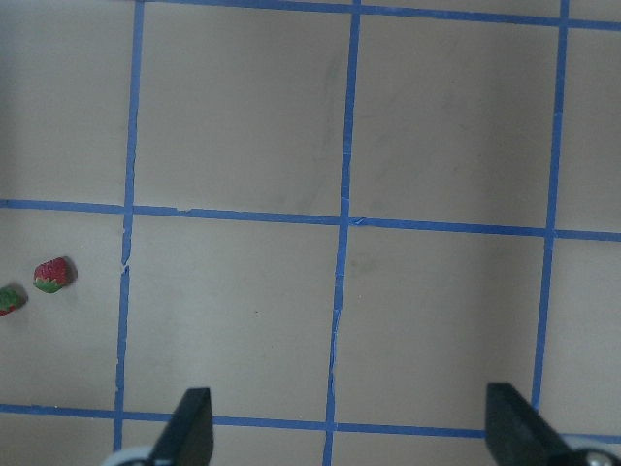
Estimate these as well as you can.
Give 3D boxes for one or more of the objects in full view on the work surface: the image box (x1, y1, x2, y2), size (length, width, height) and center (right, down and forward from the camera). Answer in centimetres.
1. red strawberry: [34, 257, 70, 293]; [3.3, 3.0, 2.9]; [-28.2, 4.7, 49.6] cm

